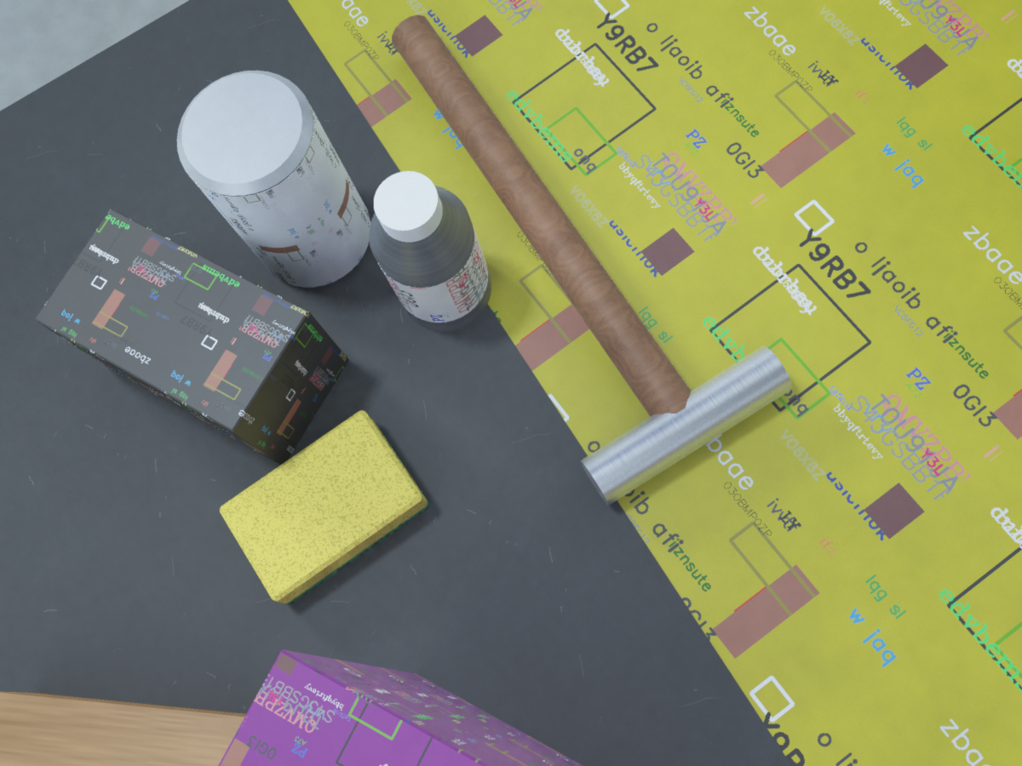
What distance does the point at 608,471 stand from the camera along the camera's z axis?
1.767ft

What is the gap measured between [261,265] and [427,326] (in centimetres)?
10.8

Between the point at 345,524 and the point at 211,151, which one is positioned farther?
the point at 345,524

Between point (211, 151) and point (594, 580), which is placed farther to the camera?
point (594, 580)

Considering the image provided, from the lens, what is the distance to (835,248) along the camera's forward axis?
1.926 ft

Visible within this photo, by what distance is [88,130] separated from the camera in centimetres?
66.3

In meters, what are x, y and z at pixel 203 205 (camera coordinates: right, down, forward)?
(-0.180, -0.104, 0.639)

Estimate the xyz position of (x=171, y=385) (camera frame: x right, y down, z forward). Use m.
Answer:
(-0.163, 0.001, 0.523)

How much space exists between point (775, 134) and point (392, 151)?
21.8 cm

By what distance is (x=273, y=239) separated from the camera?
549 mm

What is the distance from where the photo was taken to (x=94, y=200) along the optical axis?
0.648m

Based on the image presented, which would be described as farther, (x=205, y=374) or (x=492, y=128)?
(x=492, y=128)

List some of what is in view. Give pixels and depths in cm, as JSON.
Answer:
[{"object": "hammer", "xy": [593, 291], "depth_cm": 56.8}, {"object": "bottle", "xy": [429, 252], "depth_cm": 51.7}]

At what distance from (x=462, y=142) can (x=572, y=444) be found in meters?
0.183

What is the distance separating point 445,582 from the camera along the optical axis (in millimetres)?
558

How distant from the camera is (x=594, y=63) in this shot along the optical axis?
0.637 meters

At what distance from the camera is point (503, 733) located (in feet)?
1.539

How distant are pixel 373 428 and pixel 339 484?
0.110ft
